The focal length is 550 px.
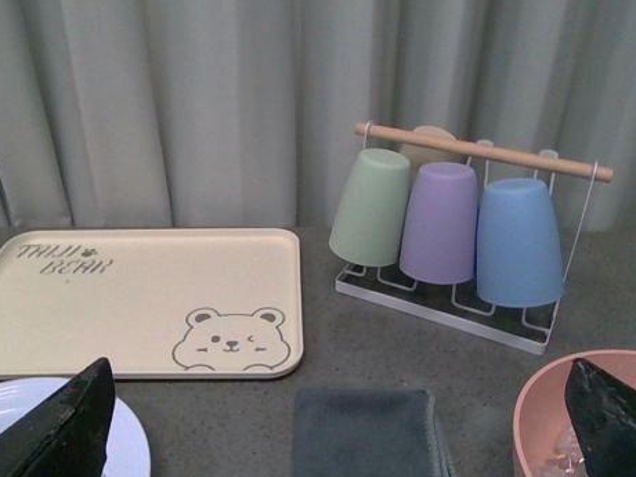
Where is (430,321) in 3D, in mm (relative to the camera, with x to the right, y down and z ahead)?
(121, 90, 603)

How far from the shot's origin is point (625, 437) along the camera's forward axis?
87 millimetres

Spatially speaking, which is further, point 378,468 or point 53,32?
point 53,32

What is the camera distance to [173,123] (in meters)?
0.71

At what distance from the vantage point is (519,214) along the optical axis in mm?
509

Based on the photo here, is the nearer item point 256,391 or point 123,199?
point 256,391

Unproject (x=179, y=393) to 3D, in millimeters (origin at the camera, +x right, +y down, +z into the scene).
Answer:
(-128, 142, 496)

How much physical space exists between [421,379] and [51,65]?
1.863 feet

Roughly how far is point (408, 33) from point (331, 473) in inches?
20.84

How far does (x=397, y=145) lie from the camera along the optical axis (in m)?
0.64

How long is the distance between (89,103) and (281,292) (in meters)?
0.33

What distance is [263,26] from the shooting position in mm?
648

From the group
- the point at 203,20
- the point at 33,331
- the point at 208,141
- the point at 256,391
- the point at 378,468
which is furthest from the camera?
the point at 208,141

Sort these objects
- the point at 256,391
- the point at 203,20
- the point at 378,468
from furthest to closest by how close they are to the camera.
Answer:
the point at 203,20 > the point at 256,391 > the point at 378,468

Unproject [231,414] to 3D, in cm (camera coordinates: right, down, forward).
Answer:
(-7.6, 15.4, 47.6)

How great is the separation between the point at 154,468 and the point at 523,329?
38.5 cm

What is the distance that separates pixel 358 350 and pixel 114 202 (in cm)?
40.4

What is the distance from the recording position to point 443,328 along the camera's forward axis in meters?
0.59

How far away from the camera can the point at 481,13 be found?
0.68 metres

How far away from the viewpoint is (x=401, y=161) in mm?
563

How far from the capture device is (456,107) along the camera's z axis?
722 mm

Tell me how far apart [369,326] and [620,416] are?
1.660ft

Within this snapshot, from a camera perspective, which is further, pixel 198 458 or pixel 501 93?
pixel 501 93
